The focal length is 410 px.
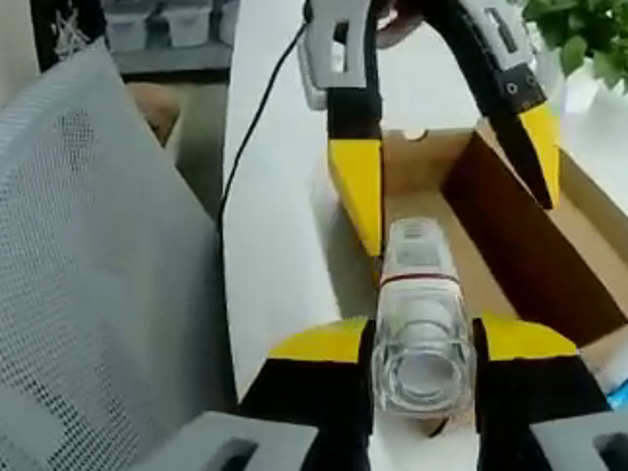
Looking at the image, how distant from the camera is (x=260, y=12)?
3.406 ft

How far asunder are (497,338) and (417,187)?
39.9cm

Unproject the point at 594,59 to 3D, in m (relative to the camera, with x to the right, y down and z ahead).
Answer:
(0.465, -0.285, 0.519)

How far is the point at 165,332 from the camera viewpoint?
0.297 meters

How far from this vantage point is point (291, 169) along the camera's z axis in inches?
20.28

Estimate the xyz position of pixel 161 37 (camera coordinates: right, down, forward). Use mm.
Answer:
(-1092, -1218, 2385)

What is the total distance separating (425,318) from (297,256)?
308 mm

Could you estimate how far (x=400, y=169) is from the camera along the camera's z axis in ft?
1.481

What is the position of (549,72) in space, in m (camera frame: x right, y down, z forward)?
(0.456, -0.311, 0.655)

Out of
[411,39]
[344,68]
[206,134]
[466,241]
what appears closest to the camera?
[344,68]

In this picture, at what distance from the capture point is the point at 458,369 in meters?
0.099

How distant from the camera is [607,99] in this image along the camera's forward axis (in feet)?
2.412

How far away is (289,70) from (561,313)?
0.634 m

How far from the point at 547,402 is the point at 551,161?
13.9 centimetres

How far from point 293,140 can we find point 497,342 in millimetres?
505

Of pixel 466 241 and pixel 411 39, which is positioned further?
pixel 411 39

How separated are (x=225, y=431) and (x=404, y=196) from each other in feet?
1.424

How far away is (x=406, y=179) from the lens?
0.464 meters

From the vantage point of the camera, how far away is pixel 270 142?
1.836ft

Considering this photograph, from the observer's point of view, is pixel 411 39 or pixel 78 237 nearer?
pixel 78 237

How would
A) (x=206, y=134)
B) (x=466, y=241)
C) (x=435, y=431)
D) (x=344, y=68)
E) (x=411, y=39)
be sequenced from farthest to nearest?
(x=206, y=134), (x=411, y=39), (x=466, y=241), (x=435, y=431), (x=344, y=68)

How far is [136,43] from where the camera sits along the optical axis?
231.8 centimetres

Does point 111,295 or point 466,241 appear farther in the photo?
point 466,241
